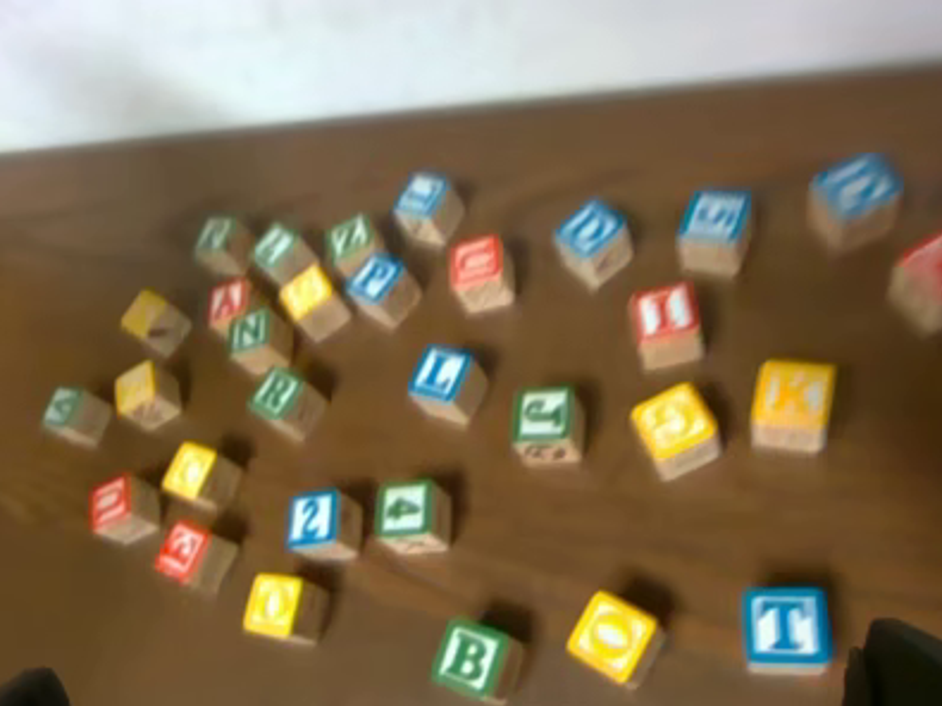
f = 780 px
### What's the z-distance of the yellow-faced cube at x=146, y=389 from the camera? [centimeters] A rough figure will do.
51 cm

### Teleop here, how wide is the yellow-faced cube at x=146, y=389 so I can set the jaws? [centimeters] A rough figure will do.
4 cm

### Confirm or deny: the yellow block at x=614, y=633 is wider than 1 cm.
yes

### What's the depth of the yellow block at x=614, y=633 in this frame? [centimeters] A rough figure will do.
33 cm

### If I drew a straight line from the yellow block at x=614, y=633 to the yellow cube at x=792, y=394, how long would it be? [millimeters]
133 mm

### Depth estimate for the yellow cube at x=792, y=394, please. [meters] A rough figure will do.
0.35 m

